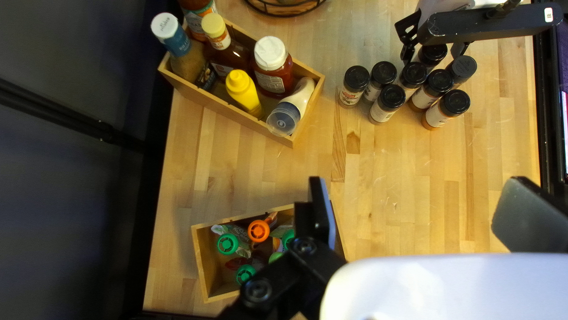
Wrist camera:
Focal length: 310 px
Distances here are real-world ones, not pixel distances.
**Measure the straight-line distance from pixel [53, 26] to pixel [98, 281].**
53 centimetres

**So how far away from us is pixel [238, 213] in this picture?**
63 centimetres

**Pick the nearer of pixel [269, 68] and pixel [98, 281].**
pixel [269, 68]

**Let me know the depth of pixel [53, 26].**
57 centimetres

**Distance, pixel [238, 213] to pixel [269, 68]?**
29 centimetres

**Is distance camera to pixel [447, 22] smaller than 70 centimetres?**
yep

